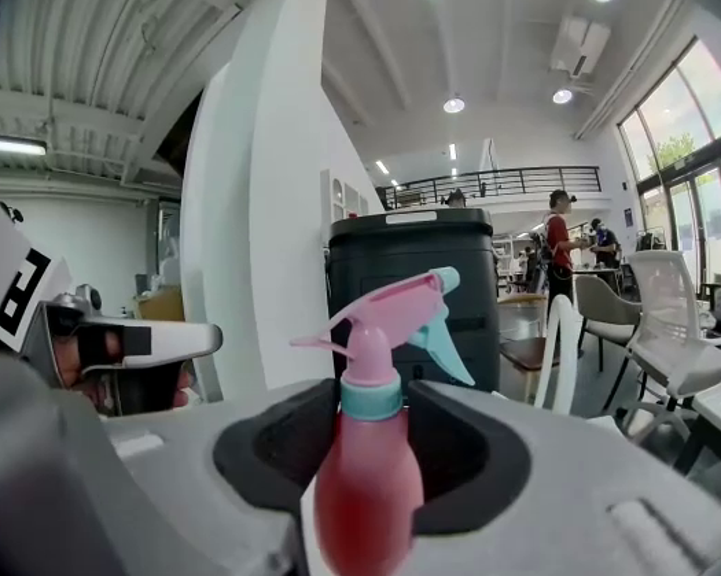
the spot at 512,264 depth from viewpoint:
5.04 m.
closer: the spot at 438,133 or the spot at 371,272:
The spot at 371,272.
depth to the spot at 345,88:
3.67 m.
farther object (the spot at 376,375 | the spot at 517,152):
The spot at 517,152.
